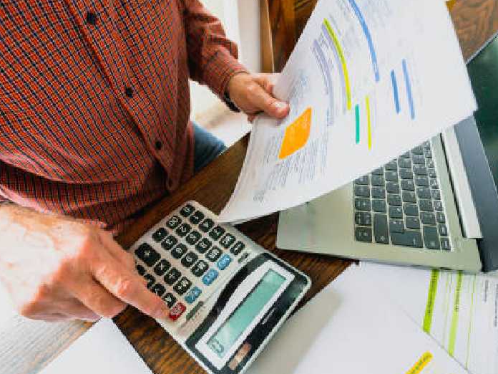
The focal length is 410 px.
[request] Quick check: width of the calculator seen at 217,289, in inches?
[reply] Approx. 5.2 inches.
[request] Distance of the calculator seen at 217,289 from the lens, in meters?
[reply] Approx. 0.430 meters.
